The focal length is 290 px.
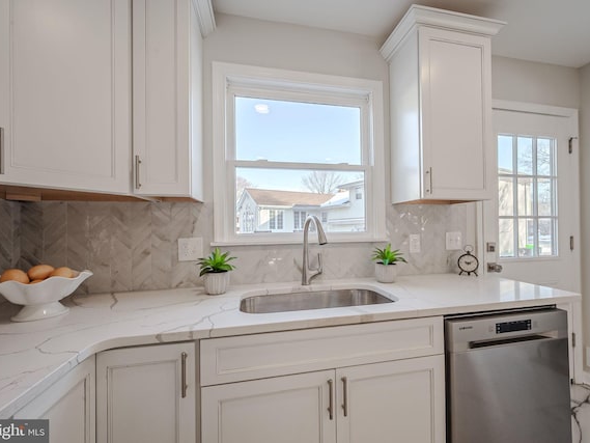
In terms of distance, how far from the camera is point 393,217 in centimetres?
190

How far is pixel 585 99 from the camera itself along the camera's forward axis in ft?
7.20

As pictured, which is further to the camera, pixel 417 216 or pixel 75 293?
pixel 417 216

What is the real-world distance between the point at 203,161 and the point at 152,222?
44cm

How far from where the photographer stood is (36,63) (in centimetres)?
98

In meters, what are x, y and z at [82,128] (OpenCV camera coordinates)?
(-0.78, -0.35, 1.10)

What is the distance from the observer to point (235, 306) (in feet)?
4.13

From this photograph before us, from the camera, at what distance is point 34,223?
150 centimetres

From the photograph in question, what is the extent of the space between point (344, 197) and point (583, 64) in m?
2.27

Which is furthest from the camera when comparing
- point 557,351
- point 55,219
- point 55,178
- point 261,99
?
point 261,99

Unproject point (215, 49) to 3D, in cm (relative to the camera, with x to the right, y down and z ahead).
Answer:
(-46, -101, 171)

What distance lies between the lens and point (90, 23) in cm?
113

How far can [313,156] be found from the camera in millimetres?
1882

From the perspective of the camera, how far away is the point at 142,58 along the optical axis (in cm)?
129

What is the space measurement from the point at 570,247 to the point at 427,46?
2000 millimetres

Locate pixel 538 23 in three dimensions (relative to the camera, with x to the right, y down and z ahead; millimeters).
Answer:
(1552, -1260, 1747)

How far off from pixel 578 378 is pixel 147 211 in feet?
10.9

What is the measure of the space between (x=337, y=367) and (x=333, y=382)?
54 millimetres

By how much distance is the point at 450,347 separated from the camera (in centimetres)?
117

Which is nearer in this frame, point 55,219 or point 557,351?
point 557,351

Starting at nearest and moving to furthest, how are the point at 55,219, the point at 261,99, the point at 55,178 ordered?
the point at 55,178 → the point at 55,219 → the point at 261,99

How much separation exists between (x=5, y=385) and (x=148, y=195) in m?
0.81

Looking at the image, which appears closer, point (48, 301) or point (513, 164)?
point (48, 301)
